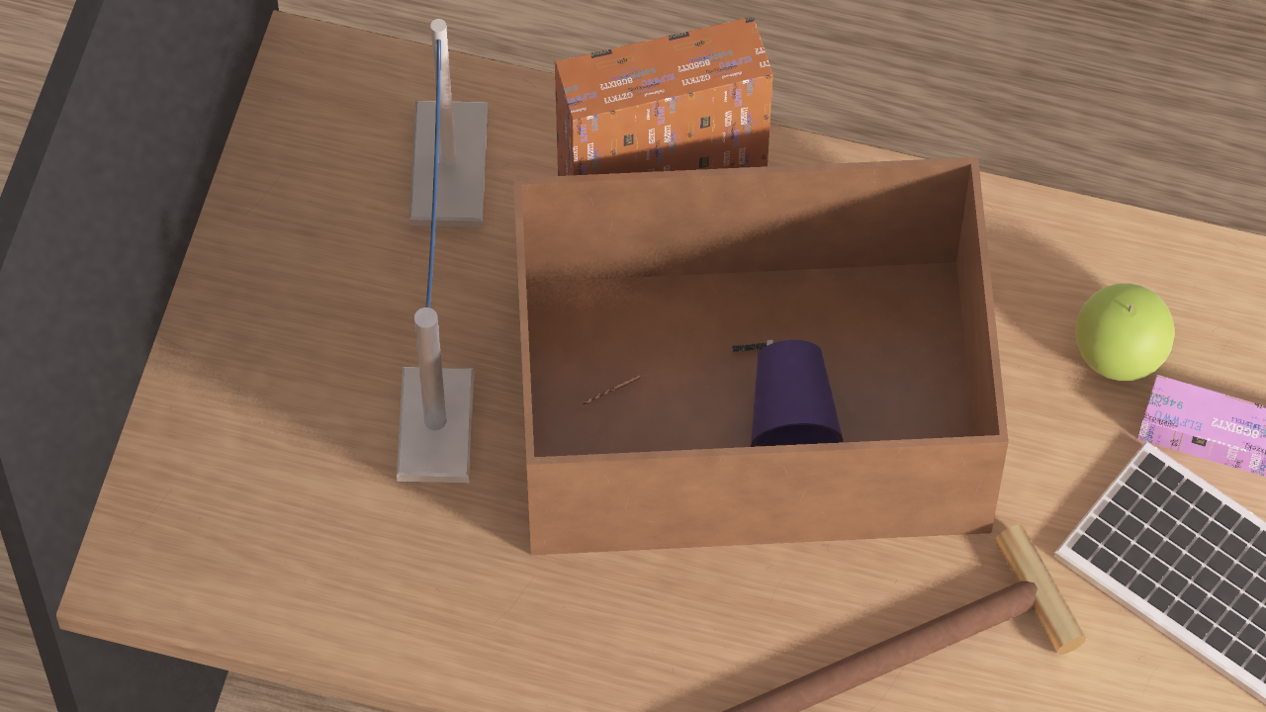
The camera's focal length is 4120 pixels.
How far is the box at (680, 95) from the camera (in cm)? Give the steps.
Real size ~ 17.6 cm
Edge pixels: (556, 101), (772, 91)
Apparent size = sqrt((772 - 556)**2 + (101 - 91)**2) = 216 px
Distance from the camera = focal length * real size / apparent size = 4120 * 17.6 / 216 = 335.7 cm
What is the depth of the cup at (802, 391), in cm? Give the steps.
Real size ~ 6.3 cm
Edge pixels: (755, 394), (831, 390)
Apparent size = sqrt((831 - 755)**2 + (394 - 390)**2) = 76 px
Distance from the camera = focal length * real size / apparent size = 4120 * 6.3 / 76 = 341.5 cm
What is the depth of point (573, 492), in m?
3.284
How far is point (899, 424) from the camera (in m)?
3.438
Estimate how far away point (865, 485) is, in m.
3.300
